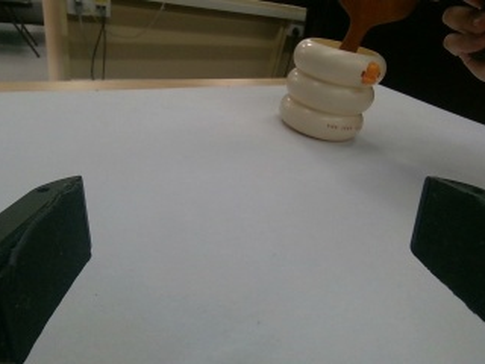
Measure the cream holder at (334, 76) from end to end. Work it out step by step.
Physical size ≈ 9.3 cm
Endpoints: (319, 137), (343, 50)
Size in the image = sqrt((343 - 319)^2 + (137 - 50)^2) = 90 px
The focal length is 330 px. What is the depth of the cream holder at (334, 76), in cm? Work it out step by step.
Depth = focal length * physical size / size in the image = 330 * 9.3 / 90 = 34.1 cm
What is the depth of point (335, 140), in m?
0.384
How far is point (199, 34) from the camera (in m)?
1.688
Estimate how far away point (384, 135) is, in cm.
44.1
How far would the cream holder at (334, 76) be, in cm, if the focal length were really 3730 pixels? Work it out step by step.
Depth = focal length * physical size / size in the image = 3730 * 9.3 / 90 = 385.4 cm
